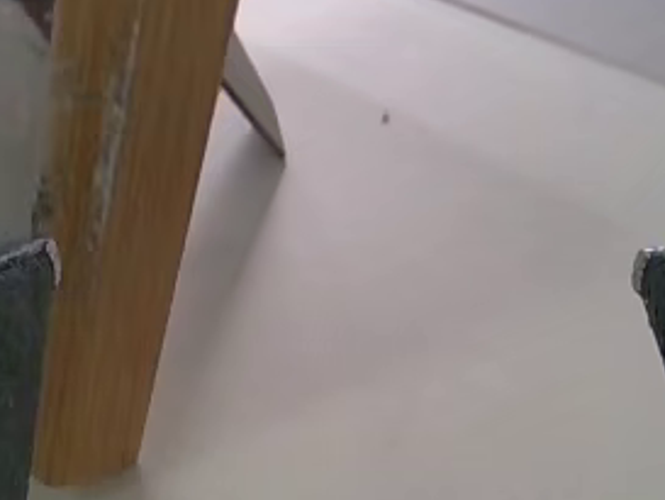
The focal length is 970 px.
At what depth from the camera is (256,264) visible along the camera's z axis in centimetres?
24.9

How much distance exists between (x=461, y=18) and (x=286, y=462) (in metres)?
0.173

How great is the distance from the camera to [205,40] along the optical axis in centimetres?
15.9

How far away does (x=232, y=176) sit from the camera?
0.273m

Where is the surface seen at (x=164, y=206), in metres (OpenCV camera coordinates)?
(-0.031, -0.008, 0.173)

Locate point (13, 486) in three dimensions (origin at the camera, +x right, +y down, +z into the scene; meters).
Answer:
(-0.028, 0.021, 0.084)

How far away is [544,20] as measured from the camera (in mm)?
312

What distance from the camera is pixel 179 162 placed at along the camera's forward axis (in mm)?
169

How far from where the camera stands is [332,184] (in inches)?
10.52

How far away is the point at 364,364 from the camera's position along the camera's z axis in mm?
222

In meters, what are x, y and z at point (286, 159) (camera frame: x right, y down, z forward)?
(-0.014, -0.026, 0.276)

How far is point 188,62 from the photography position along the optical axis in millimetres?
159

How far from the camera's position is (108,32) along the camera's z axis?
0.151 metres
